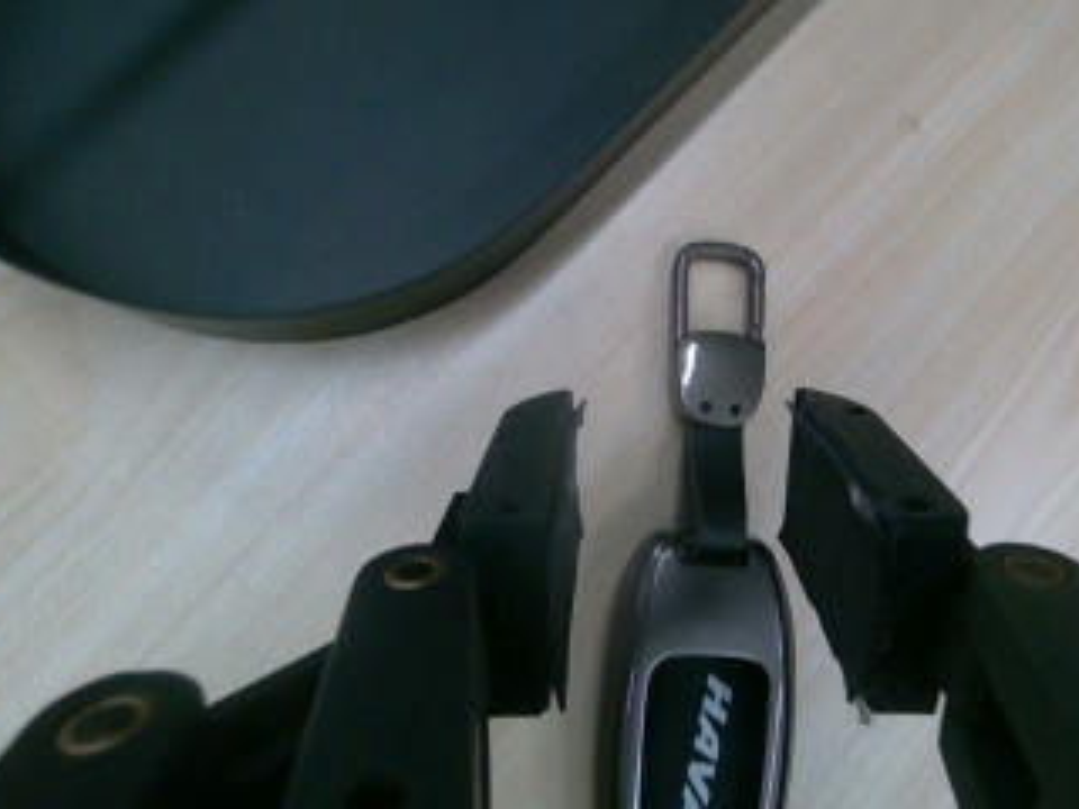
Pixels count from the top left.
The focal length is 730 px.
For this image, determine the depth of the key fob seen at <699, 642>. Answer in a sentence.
Relative to the camera, the key fob seen at <699, 642> sits at a depth of 146 millimeters.
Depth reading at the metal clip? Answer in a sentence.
From where the picture was taken, the metal clip is about 161 millimeters away.
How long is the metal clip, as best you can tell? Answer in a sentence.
At its longest, the metal clip measures roughly 43 millimeters.
